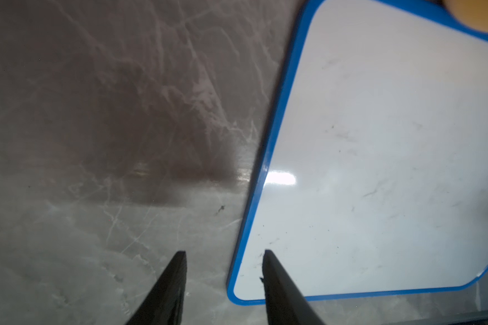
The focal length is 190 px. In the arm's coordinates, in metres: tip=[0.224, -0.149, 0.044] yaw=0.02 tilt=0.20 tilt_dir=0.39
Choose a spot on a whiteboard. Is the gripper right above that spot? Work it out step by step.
Whiteboard: at (373, 209)
Spot straight below the gripper: (216, 216)
Error right in the picture ≈ 0.123 m
Error up in the picture ≈ -0.011 m (measured parallel to the ground, though from here the point appears above the landing spot)
Picture right, in the arm's axes = (cos(yaw), sin(yaw)) = (cos(0.02), sin(0.02)) = (1.000, 0.020)
Picture up, in the arm's axes = (-sin(yaw), cos(yaw)) = (-0.020, 1.000)
Move = error right · picture right + error up · picture up = 0.123 · (1.000, 0.020) + (-0.011) · (-0.020, 1.000) = (0.123, -0.009) m
New position = tip + move = (0.224, -0.149) + (0.123, -0.009) = (0.347, -0.158) m
Distance to move = √(0.123² + (-0.009)²) = 0.123 m
Lined up (within 0.02 m)? 0.123 ≥ 0.02, so no
